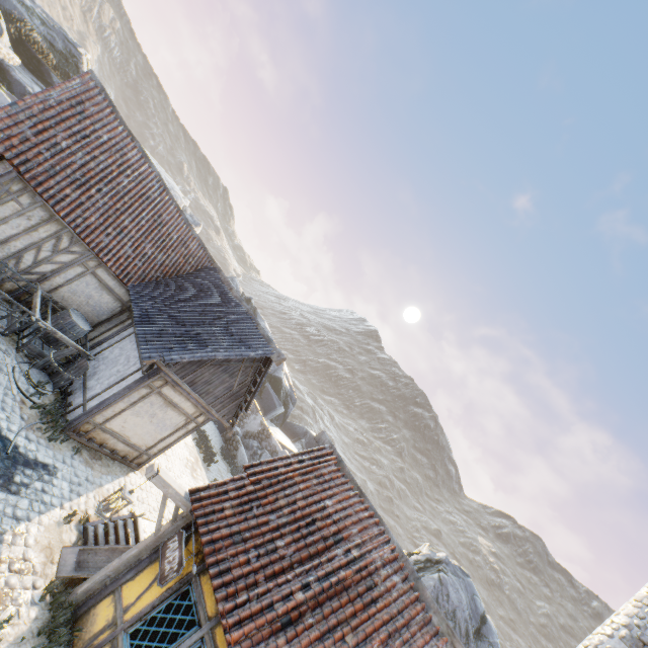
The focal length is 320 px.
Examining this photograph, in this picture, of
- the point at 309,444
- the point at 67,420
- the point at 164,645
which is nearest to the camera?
the point at 164,645

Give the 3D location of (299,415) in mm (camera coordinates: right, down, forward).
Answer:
(-3653, 13495, 47719)

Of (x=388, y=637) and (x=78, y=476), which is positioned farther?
(x=78, y=476)

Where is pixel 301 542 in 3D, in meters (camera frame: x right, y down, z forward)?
(-0.46, 4.42, 6.57)

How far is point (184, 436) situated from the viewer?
11.2 metres

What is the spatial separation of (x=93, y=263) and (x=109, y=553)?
27.5 ft

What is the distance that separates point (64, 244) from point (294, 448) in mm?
22034

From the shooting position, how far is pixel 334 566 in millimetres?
6219

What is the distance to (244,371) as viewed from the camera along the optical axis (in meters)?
11.1

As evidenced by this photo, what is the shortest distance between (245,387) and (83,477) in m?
4.97

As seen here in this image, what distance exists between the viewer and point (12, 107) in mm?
8414

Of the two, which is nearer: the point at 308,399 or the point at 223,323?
the point at 223,323

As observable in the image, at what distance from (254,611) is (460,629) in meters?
10.0

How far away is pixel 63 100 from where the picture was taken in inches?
378

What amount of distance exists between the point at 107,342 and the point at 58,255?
3074 mm

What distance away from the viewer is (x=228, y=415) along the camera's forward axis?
38.9 ft

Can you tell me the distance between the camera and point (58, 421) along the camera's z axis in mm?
8766

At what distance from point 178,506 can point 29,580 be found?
8.88 feet

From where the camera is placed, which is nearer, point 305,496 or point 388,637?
point 388,637

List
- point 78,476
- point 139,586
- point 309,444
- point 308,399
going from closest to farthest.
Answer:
point 139,586 → point 78,476 → point 309,444 → point 308,399

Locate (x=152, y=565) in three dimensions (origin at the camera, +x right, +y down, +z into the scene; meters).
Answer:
(-3.31, 4.66, 6.25)

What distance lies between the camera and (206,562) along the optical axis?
5680 millimetres

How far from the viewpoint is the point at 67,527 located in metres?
7.23
